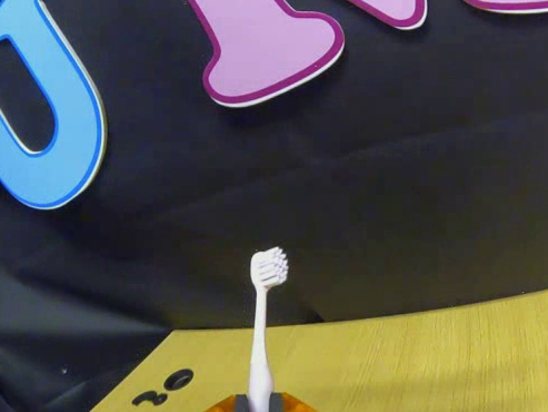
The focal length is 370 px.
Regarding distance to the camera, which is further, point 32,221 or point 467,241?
point 32,221

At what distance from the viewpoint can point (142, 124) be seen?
1.099 feet

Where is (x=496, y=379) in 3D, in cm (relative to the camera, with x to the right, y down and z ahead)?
(21.4, 17.3, 25.2)

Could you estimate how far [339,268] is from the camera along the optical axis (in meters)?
0.388

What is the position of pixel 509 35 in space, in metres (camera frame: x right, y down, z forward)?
(0.182, -0.153, 0.201)

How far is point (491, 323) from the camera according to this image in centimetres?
32.5

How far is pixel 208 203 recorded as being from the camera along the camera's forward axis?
37.6 centimetres

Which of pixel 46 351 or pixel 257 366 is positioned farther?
pixel 46 351

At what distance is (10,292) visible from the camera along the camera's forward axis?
0.563m

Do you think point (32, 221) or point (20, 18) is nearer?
point (20, 18)

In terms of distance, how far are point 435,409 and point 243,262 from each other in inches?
11.05

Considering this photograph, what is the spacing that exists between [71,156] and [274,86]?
258 mm

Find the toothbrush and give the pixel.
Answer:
(259,332)

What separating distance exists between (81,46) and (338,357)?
0.482 metres

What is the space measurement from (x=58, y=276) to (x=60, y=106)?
34.3 centimetres

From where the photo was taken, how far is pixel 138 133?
1.122ft

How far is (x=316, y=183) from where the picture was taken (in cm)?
33.0

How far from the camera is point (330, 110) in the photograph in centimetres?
28.5
